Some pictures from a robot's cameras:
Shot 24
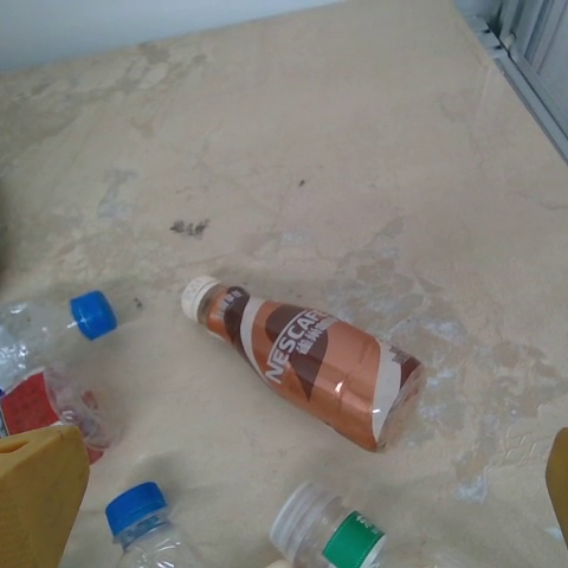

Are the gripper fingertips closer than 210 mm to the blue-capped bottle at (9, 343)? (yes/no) no
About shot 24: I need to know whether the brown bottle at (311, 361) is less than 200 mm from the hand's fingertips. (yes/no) yes
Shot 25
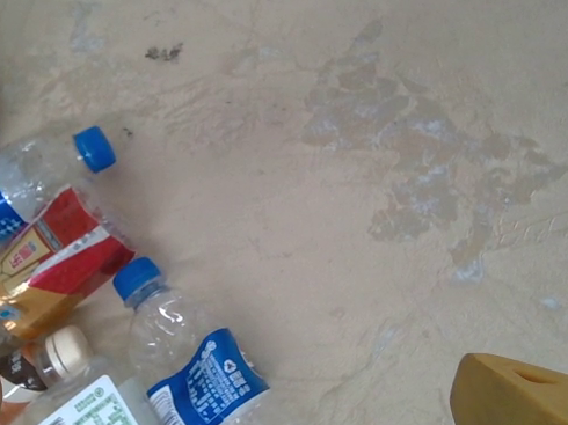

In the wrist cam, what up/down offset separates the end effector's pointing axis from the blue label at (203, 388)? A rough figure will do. Roughly 124 mm down.
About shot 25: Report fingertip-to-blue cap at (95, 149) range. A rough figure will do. roughly 245 mm
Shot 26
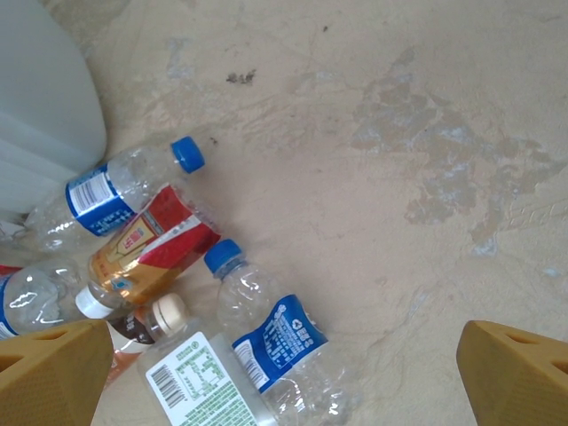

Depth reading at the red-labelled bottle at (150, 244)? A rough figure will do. It's roughly 264 mm from the lens.
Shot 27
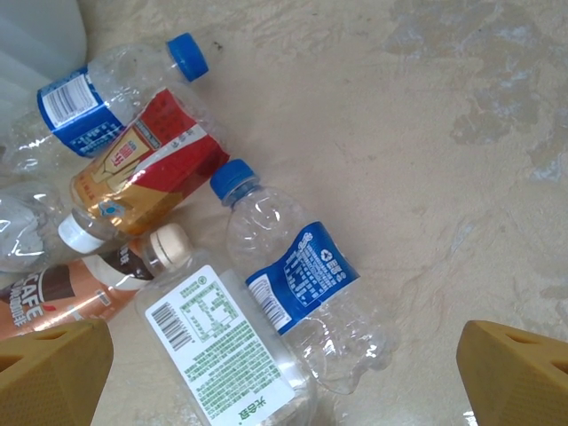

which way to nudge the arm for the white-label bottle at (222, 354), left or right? Left, as far as I can tell.
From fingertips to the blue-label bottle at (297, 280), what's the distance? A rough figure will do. That's about 107 mm.
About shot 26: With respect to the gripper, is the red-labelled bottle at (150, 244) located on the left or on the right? My answer: left.
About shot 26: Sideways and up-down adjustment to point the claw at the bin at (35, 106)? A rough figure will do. Shift it 187 mm left and 25 mm up.
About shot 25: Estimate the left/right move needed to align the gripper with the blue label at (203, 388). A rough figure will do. Looks like 12 mm left.
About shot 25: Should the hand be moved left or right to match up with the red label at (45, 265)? I'd say left.
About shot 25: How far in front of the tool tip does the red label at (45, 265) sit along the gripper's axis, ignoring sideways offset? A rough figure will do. It's 156 mm.
